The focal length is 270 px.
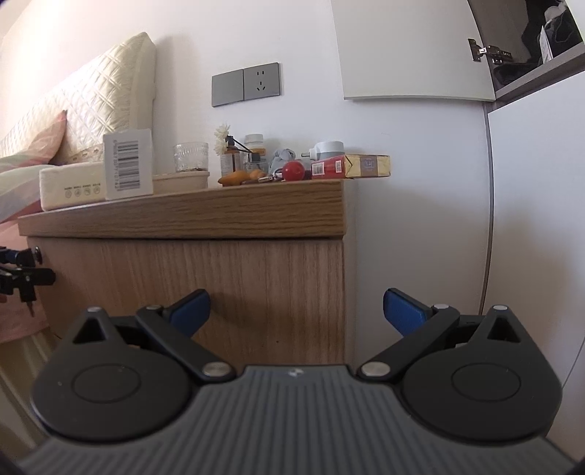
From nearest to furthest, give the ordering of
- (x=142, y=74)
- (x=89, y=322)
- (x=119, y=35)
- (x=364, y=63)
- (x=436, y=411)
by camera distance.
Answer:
(x=436, y=411) → (x=89, y=322) → (x=364, y=63) → (x=142, y=74) → (x=119, y=35)

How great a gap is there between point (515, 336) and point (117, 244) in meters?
0.22

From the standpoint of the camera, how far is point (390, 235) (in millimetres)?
564

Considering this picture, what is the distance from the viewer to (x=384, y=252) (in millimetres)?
574

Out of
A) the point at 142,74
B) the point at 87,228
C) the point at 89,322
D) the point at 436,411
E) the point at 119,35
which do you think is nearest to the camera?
the point at 436,411

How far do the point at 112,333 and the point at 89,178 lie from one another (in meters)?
0.33

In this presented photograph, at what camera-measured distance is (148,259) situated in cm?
15.6

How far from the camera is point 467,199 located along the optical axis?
1.675ft

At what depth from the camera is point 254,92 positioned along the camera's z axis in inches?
22.31

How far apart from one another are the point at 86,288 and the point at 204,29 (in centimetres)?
69.7

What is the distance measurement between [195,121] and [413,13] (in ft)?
1.93

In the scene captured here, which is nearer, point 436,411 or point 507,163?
point 436,411

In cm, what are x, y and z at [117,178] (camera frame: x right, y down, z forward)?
(-13.2, -3.5, 16.6)

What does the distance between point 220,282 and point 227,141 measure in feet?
1.43

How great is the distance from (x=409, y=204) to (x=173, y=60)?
71.5 cm

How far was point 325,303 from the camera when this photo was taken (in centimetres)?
13.2

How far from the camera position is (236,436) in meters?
0.04

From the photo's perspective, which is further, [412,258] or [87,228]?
[412,258]

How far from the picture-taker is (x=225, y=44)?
558 mm

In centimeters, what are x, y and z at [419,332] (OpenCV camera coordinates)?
(3.7, 3.2, 7.1)

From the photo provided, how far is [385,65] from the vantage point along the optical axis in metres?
0.48

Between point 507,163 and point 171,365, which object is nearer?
point 171,365

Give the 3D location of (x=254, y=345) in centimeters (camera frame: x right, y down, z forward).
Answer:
(-2.5, 7.0, 14.8)
